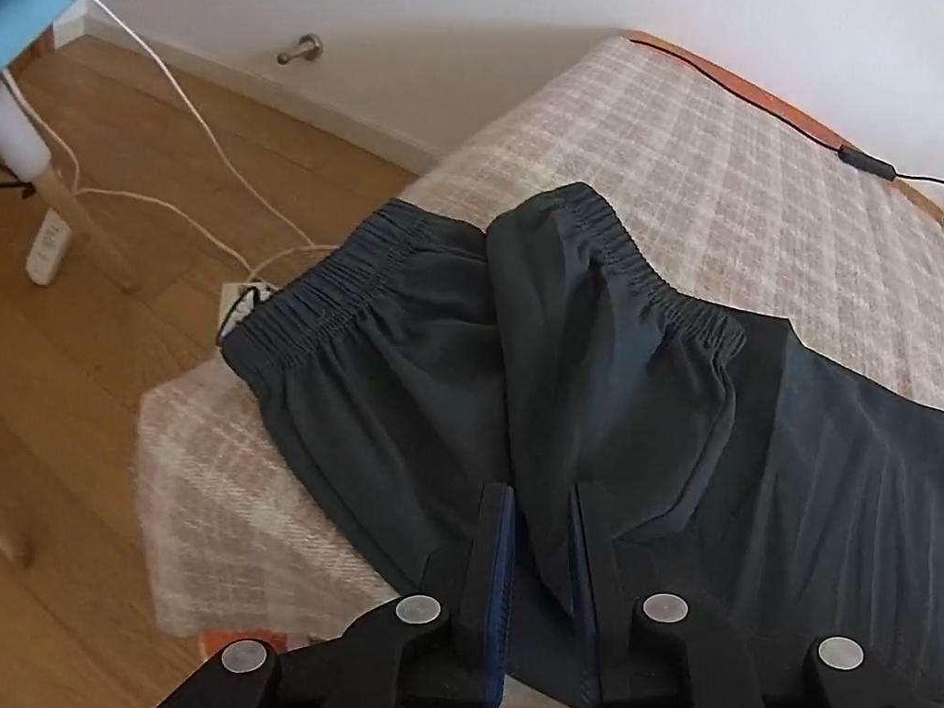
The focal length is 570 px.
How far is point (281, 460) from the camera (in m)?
0.168
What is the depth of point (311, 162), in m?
0.774
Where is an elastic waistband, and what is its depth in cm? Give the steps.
Pixel: (702, 320)
Edges: (556, 189), (735, 352)
Span in pixels = sqrt((735 - 556)^2 + (352 - 189)^2) = 242 px
Physical span ≈ 10.7 cm
Distance from the camera = focal length * physical span / span in pixels = 570 * 10.7 / 242 = 25.2 cm
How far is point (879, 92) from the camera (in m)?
0.524
